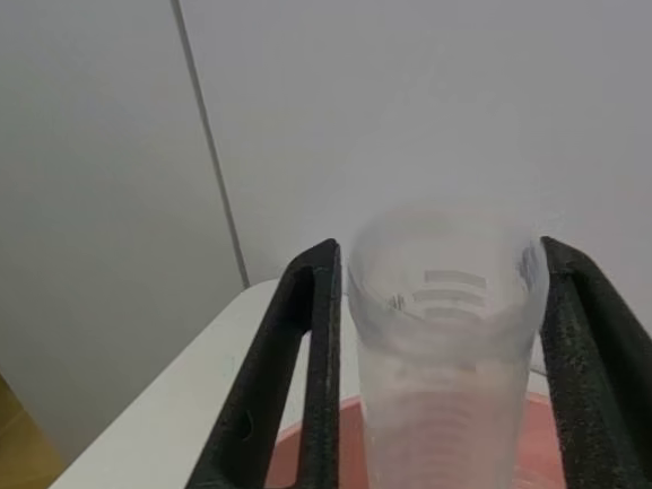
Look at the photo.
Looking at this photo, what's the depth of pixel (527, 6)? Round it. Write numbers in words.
eight inches

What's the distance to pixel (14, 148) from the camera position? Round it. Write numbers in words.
seventeen inches

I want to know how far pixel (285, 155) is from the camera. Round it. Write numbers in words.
twelve inches

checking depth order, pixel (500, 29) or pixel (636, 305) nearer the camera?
pixel (500, 29)

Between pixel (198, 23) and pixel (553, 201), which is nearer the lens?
pixel (553, 201)

